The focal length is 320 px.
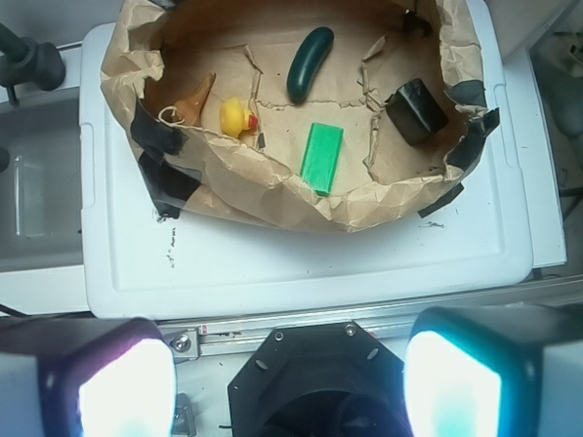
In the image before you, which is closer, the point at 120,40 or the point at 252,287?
the point at 120,40

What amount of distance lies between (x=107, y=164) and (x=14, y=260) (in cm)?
13.8

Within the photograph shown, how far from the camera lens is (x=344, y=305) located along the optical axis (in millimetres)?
285

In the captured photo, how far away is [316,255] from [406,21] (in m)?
0.23

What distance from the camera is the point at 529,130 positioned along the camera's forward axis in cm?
30.5

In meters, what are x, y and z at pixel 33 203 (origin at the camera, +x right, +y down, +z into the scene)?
(-0.257, -0.016, 0.298)

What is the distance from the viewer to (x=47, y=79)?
29.5 centimetres

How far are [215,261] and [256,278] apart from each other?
39mm

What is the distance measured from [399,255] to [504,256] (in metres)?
0.10

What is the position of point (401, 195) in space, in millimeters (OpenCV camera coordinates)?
(65, -14, 191)

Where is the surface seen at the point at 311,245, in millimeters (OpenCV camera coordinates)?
(17, 24, 288)

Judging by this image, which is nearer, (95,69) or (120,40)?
(120,40)

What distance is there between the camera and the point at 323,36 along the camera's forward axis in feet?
0.94

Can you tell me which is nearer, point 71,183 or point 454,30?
point 454,30

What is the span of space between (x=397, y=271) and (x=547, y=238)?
0.15 metres

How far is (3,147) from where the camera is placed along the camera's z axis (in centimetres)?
30.3

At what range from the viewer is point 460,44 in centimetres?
20.1

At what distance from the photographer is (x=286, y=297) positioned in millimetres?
282

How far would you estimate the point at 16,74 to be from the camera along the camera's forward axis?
27.8 cm

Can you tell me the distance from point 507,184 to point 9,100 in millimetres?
508

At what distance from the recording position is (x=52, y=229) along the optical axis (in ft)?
0.96
